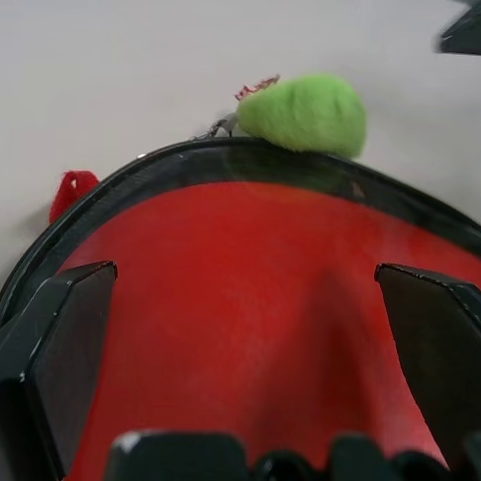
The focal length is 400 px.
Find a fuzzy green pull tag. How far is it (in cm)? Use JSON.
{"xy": [305, 112], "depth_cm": 14.7}
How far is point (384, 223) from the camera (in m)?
0.15
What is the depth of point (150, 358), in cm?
9.6
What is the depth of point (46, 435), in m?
0.06
